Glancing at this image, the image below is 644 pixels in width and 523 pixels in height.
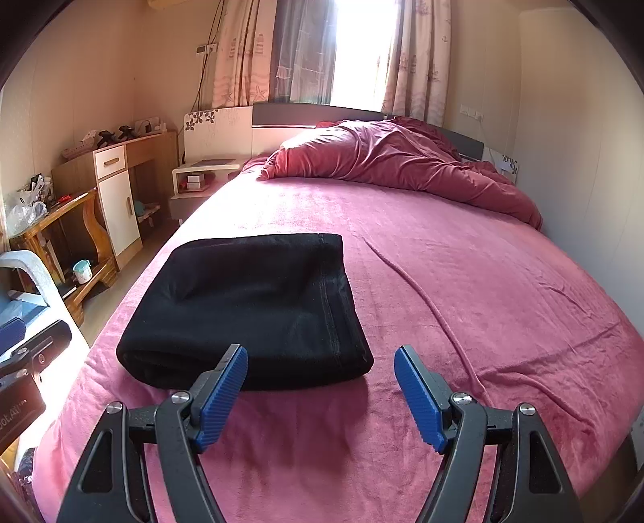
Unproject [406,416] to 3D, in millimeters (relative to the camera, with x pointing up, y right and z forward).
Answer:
(-150, 97, 232)

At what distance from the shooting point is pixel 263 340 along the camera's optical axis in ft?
0.750

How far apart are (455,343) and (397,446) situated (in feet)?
0.565

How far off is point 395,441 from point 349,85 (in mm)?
1984

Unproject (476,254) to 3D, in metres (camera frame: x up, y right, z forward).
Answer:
(0.072, 0.419, 0.558)

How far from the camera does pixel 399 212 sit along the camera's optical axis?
74.1cm

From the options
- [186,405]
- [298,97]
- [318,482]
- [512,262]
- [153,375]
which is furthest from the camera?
[298,97]

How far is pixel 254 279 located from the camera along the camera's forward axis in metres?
0.306

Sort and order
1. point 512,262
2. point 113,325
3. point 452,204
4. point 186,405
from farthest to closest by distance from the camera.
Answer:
1. point 452,204
2. point 512,262
3. point 113,325
4. point 186,405

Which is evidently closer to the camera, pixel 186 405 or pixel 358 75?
pixel 186 405

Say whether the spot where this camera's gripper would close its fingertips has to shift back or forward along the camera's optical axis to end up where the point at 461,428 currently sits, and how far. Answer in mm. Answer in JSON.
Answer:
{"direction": "back", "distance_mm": 72}

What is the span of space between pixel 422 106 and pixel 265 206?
5.321 feet

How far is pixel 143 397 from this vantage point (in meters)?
0.215

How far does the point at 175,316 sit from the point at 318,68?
1.953 meters

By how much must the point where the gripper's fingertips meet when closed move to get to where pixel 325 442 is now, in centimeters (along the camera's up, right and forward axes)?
(-12.4, 0.6, 7.9)

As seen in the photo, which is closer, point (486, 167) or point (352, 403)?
point (352, 403)

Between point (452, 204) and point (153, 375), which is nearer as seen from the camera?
point (153, 375)

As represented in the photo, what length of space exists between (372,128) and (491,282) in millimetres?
1004

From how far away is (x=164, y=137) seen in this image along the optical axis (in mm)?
1479

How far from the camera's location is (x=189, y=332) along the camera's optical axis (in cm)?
22.2

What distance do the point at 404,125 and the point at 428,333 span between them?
64.39 inches

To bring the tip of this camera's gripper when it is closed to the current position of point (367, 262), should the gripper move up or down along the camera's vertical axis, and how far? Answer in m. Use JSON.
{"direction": "up", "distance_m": 0.073}

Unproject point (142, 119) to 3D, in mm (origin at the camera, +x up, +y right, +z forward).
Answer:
(1387, -1513, 1361)

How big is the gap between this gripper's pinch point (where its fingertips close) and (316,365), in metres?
0.098

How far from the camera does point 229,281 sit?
0.301m

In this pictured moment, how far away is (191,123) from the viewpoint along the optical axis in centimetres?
140.0

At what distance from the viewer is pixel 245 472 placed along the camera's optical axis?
17.2cm
